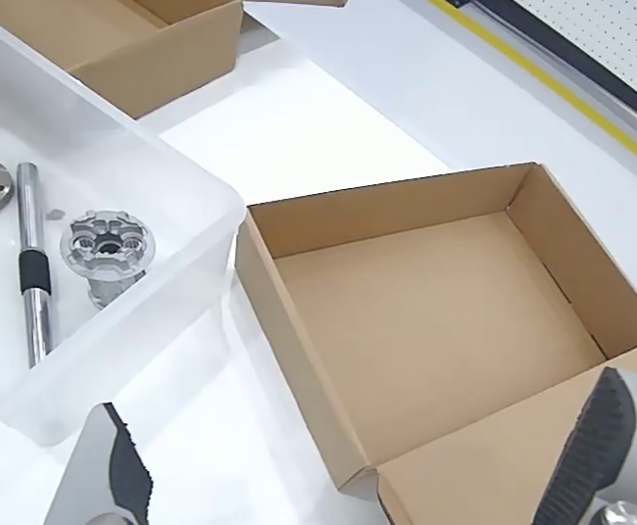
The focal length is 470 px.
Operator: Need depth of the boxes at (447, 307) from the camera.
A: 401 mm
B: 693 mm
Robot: A: 401 mm
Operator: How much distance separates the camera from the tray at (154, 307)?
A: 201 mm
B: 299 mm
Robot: B: 299 mm
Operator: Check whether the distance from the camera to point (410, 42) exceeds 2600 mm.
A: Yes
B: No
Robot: B: No
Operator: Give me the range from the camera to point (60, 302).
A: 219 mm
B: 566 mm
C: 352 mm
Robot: C: 352 mm
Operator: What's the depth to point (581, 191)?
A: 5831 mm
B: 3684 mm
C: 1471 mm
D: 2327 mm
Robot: C: 1471 mm
